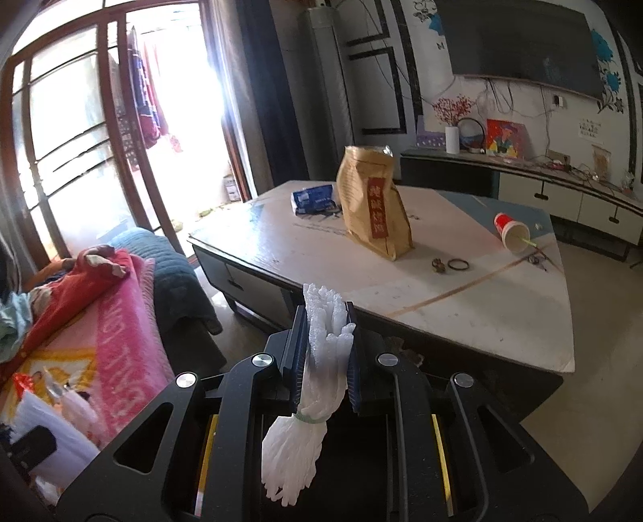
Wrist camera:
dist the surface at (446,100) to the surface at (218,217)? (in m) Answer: Close to 1.77 m.
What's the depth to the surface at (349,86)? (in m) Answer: About 1.72 m from the camera.
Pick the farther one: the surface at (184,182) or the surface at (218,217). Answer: The surface at (184,182), by depth.
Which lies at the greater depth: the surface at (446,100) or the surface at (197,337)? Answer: Farther: the surface at (446,100)
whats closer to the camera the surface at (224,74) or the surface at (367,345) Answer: Looks like the surface at (367,345).
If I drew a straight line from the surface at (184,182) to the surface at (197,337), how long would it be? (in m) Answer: Looks like 2.09 m.
